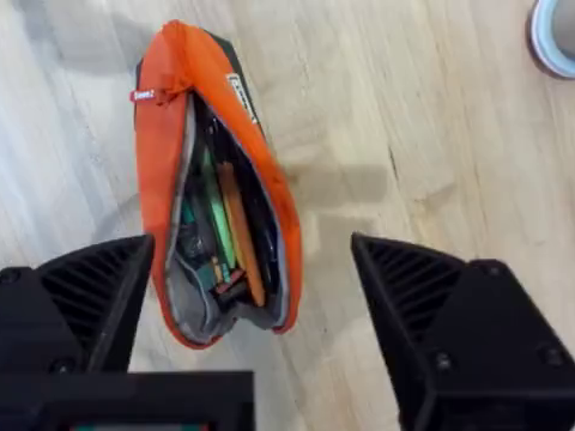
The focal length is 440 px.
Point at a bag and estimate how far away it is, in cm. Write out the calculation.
Location: (219, 214)
Endpoints: (188, 25), (236, 320)
Span in the image = √((236 - 188)² + (320 - 25)²) = 299 px
Real span ≈ 21.2 cm
Depth = focal length × real span / span in the image = 440 × 21.2 / 299 = 31.2 cm
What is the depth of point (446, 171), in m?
0.366
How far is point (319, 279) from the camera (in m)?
0.373
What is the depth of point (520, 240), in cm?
37.6
